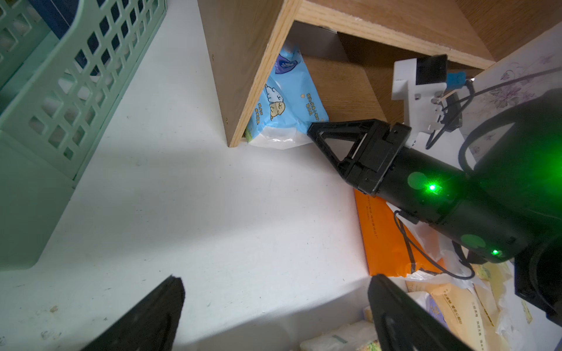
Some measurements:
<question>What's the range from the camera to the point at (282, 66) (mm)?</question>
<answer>approx. 257 millimeters</answer>
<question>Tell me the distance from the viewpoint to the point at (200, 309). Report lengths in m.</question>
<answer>approx. 0.189 meters</answer>
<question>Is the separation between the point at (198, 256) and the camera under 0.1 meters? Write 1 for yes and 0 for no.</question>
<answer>0</answer>
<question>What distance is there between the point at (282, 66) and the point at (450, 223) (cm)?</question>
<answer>approx. 24.0 centimeters</answer>
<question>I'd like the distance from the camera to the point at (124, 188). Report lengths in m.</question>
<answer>approx. 0.197 meters</answer>
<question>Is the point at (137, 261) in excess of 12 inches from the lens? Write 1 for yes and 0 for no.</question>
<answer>0</answer>
